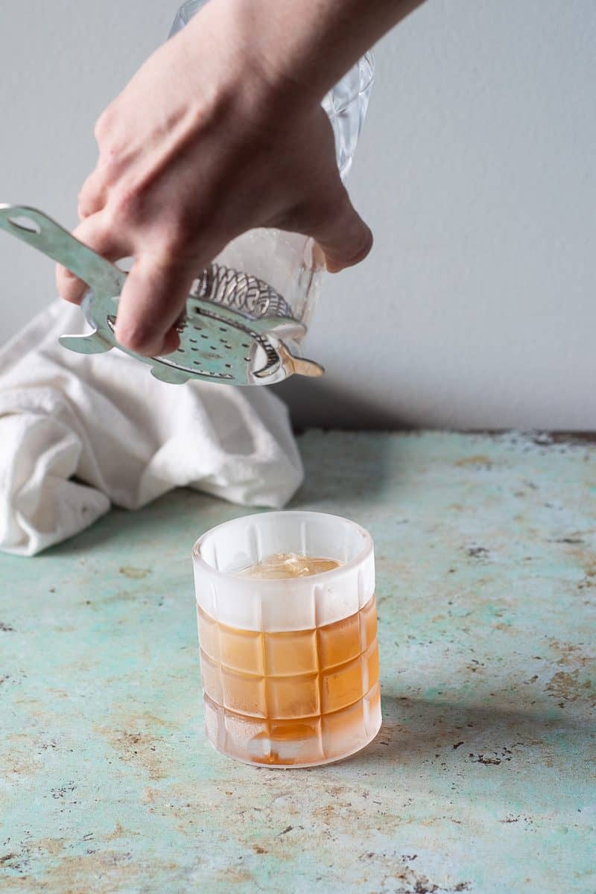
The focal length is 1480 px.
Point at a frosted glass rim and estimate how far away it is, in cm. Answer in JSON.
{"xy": [287, 581], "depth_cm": 64.9}
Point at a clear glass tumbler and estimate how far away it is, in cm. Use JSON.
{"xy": [287, 642], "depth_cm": 65.6}
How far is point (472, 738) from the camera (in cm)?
68.9
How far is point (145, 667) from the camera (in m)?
0.770
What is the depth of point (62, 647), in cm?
79.5
